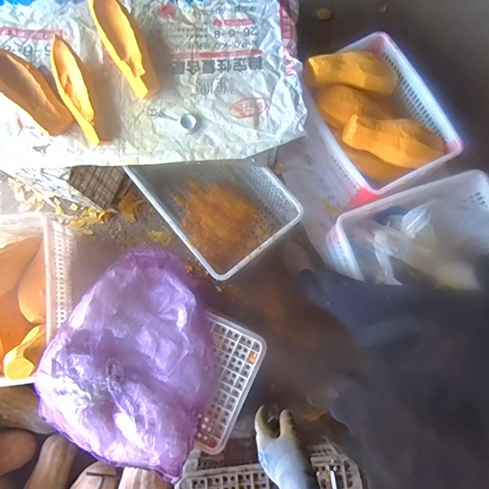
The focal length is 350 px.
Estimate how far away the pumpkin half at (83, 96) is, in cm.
102.9
